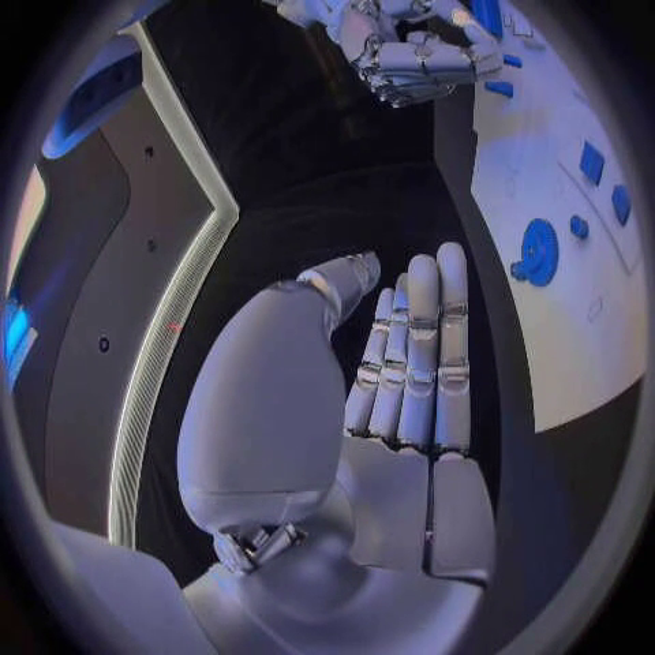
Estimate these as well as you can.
Tell me how far it is between the spot at (266, 133) and the spot at (268, 152).
(A) 12.7 centimeters (B) 6.5 centimeters
-> (A) 12.7 centimeters
What's farther from the viewpoint: the spot at (227, 214) or the spot at (234, 285)?
(A) the spot at (227, 214) (B) the spot at (234, 285)
-> (A) the spot at (227, 214)
Depth reading at the spot at (266, 133)?
(A) 90.1 centimeters (B) 43.2 centimeters (C) 20.7 centimeters
-> (A) 90.1 centimeters
If you measured straight from the spot at (273, 178) to the spot at (283, 167) with a ruler, what would you get?
(A) 27.6 centimeters (B) 7.0 centimeters (C) 3.5 centimeters (D) 13.9 centimeters
-> (D) 13.9 centimeters
Camera distance of the spot at (228, 285)?
(A) 69.0 centimeters (B) 121.1 centimeters
-> (B) 121.1 centimeters
am i right that the spot at (273, 178) is further from camera than the spot at (268, 152)
(A) No (B) Yes
-> (B) Yes
